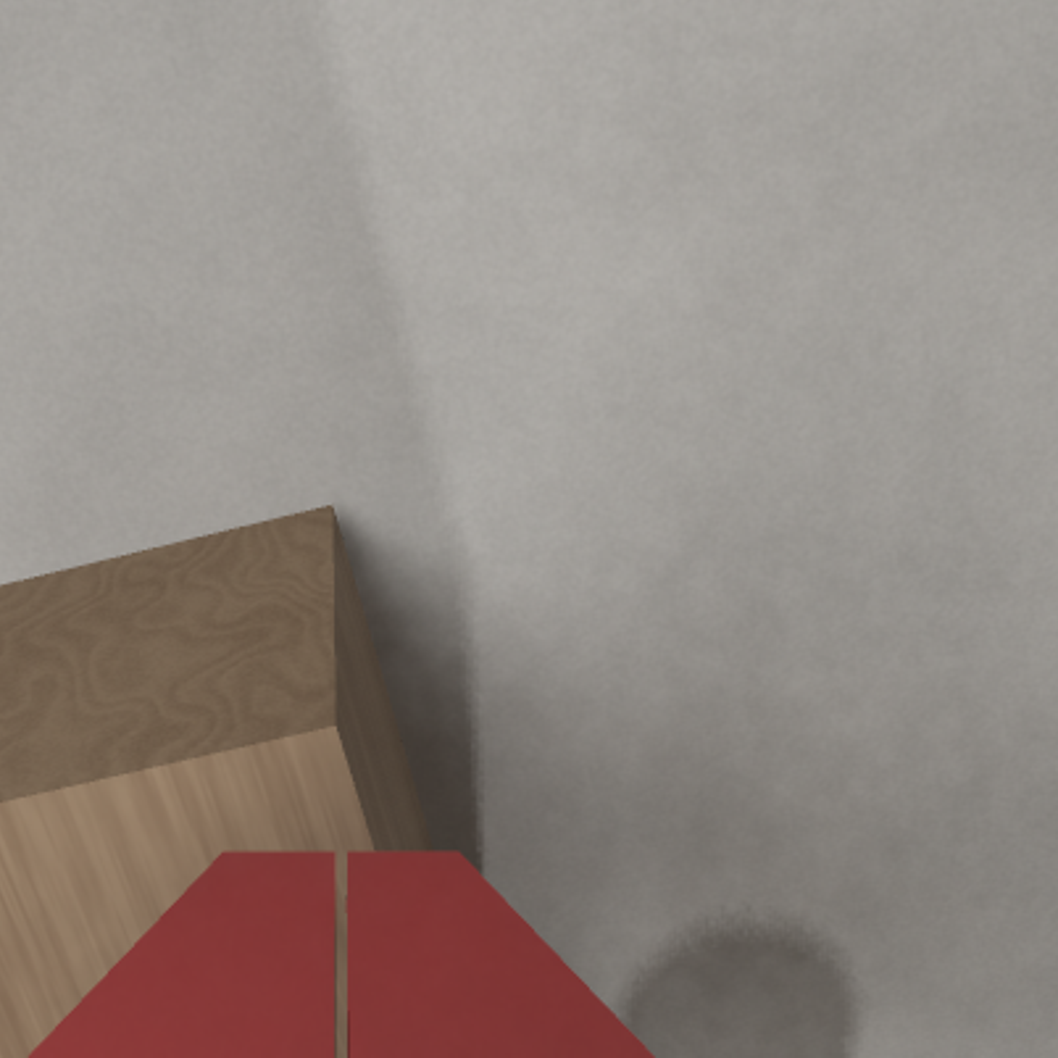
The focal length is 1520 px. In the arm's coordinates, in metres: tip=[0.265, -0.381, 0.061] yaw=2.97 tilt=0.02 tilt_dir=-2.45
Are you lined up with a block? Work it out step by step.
Block: at (122, 767)
Going straight down, the gripper lands at: (334, 481)
Offset right in the image ≈ -0.020 m
Offset up in the image ≈ -0.008 m
Image right, in the arm's axes = (cos(yaw), sin(yaw)) = (cos(2.97), sin(2.97)) = (-0.985, 0.171)
Image up, in the arm's axes = (-sin(yaw), cos(yaw)) = (-0.171, -0.985)
Move = offset right × image right + offset up × image up = -0.020 × (-0.985, 0.171) + (-0.008) × (-0.171, -0.985) = (0.021, 0.004) m
Target = tip + move = (0.265, -0.381) + (0.021, 0.004) = (0.286, -0.377) m
Distance to move = √(0.021² + 0.004²) = 0.021 m
Lined up (within 0.02 m)? 0.021 ≥ 0.02, so no
